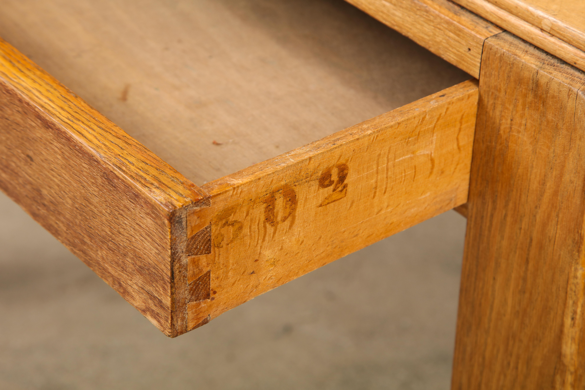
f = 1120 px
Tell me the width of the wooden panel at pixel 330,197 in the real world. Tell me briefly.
Roughly 2.7 inches.

